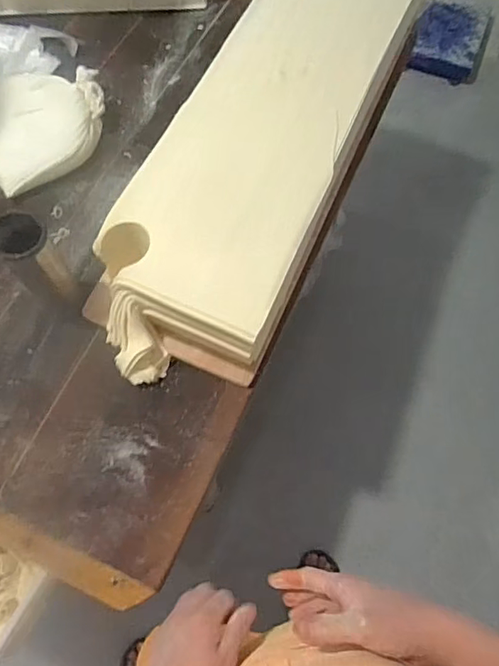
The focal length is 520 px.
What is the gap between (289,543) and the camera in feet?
5.387

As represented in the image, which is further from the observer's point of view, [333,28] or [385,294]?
[385,294]

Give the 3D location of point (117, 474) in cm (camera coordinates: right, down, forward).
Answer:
(-19.6, 20.9, 75.3)

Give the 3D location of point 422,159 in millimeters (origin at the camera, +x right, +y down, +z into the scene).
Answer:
(602, -606, 1835)

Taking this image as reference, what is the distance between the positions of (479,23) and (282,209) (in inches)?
83.13

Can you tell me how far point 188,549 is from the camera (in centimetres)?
180.5

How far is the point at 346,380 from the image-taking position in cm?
181.1

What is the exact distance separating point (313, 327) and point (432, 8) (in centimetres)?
153.2

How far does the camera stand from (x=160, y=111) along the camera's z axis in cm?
104.0

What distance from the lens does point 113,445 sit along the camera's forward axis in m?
0.770

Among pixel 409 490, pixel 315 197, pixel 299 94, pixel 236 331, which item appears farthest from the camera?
pixel 409 490

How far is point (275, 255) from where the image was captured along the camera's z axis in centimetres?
74.7

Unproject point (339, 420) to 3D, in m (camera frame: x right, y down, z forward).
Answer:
(0.303, 0.300, 1.769)

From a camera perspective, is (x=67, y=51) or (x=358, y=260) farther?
(x=358, y=260)

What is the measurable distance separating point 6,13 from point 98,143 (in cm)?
45.2

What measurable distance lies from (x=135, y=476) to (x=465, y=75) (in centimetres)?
226.1

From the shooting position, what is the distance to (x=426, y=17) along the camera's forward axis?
2.299 metres

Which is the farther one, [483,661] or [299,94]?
[299,94]

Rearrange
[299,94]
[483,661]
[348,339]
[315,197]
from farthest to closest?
[348,339] → [299,94] → [315,197] → [483,661]

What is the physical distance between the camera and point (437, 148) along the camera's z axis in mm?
1801

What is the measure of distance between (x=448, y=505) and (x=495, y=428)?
28.9 cm

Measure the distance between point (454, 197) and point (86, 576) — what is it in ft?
5.328

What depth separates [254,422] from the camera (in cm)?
191.6
